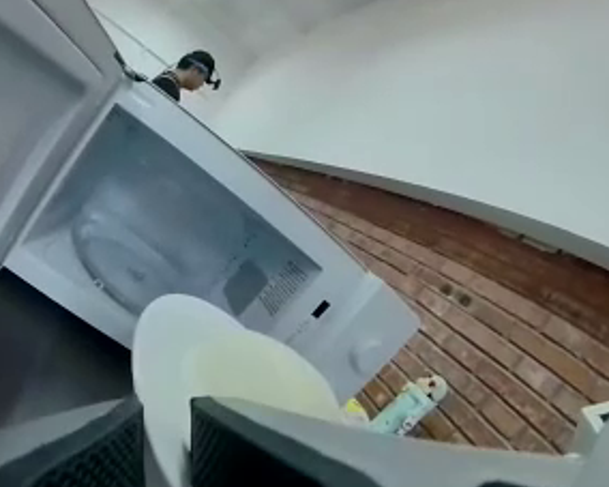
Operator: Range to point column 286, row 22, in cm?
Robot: 342.1
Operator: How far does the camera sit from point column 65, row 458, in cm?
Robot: 5.0
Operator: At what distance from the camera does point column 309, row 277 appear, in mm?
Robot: 384
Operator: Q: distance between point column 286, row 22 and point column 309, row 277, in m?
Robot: 3.961
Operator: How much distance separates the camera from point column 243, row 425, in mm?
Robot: 88
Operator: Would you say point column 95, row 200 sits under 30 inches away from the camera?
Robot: yes
